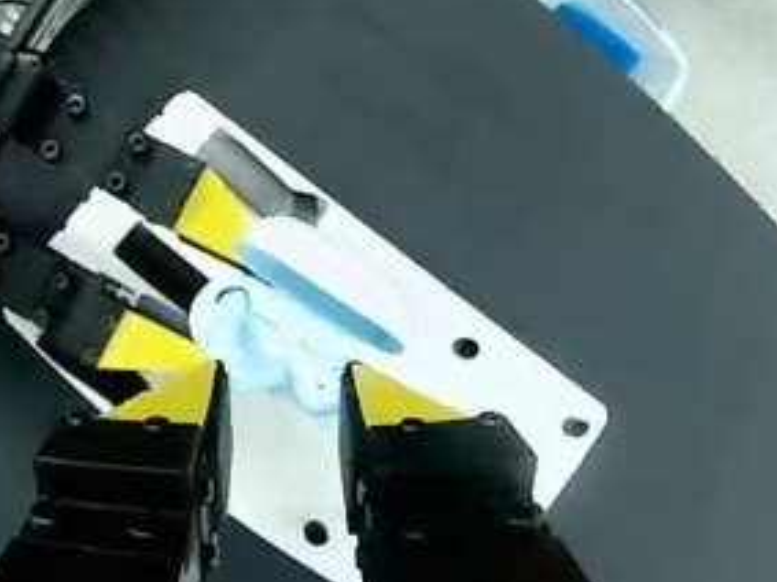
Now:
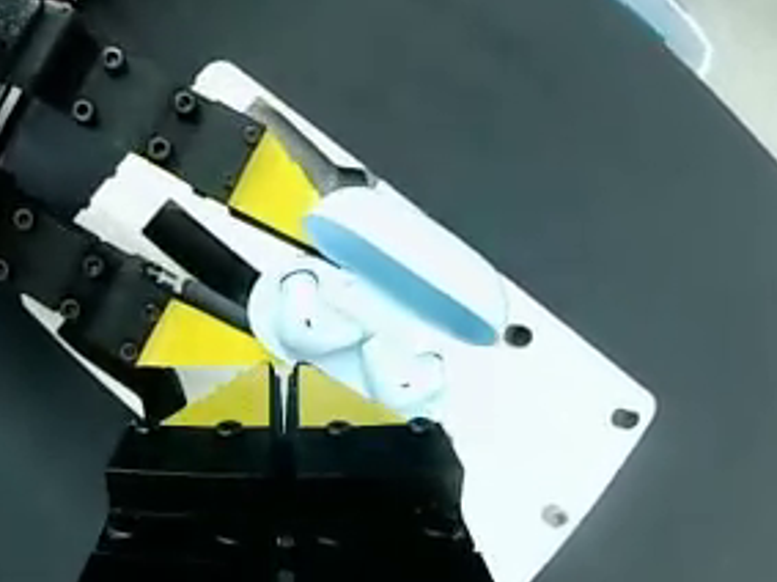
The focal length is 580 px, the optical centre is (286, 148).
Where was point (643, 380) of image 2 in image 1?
[595, 391]
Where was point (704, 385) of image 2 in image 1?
[659, 397]
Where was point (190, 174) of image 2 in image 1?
[142, 205]
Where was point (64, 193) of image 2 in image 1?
[37, 219]
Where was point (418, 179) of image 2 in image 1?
[370, 202]
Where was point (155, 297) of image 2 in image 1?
[112, 310]
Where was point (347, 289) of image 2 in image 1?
[273, 303]
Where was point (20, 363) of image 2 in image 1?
[2, 369]
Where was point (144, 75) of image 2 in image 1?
[104, 119]
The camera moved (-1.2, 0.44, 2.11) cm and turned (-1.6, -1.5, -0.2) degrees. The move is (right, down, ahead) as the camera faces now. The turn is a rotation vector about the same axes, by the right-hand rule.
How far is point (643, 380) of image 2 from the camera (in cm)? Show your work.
Same point in image 1: (595, 391)
Lens distortion: too large to triangulate
Estimated depth ≈ 25.0 cm
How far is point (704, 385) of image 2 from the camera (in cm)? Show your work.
Same point in image 1: (659, 397)
Lens distortion: too large to triangulate
Estimated depth ≈ 24.6 cm
